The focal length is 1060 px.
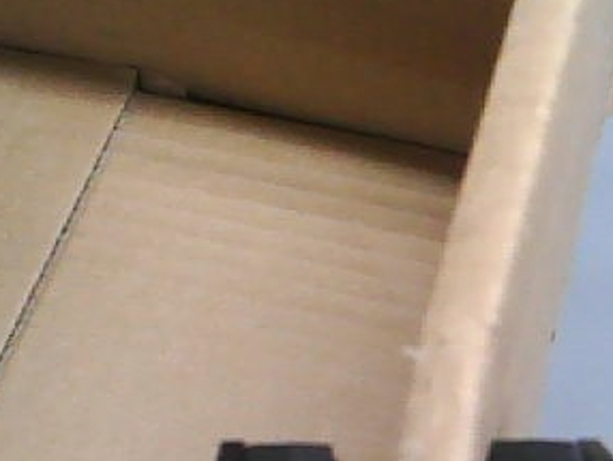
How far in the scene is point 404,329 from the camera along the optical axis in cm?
32.9

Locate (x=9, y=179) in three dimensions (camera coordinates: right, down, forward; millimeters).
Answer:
(-95, -17, 353)

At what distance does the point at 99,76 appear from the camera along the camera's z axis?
352 mm

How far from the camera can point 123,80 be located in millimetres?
348

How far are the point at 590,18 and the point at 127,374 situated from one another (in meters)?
0.212

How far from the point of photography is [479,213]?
103 millimetres

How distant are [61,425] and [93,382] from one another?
0.047 ft

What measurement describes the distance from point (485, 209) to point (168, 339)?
219 mm

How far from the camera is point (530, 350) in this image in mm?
138

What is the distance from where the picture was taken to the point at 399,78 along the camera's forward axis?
298mm

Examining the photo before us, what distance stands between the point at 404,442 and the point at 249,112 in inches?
9.84

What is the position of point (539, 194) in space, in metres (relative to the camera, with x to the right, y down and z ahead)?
(0.024, -0.004, 0.110)

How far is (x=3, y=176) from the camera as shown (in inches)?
13.94

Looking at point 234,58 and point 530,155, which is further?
point 234,58

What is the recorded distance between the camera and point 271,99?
1.075 ft

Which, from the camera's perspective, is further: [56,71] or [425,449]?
[56,71]

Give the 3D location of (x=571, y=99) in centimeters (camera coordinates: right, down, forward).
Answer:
(3.1, -1.5, 12.1)

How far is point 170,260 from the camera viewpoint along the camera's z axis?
327 millimetres

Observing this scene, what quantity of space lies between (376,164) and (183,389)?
0.090 m

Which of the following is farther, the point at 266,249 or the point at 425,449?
the point at 266,249
